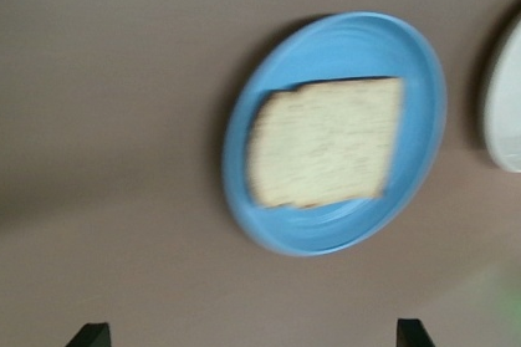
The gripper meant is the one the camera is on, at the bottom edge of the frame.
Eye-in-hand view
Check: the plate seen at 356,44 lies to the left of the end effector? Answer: No
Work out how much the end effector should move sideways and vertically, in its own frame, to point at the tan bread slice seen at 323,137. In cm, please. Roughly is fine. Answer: Right by 4cm, up by 5cm
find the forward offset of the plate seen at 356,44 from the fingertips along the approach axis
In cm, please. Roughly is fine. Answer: ~22cm
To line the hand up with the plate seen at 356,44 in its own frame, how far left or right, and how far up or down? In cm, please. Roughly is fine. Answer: Right by 6cm, up by 12cm
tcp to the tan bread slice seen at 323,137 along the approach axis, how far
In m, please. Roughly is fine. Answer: ~0.21m
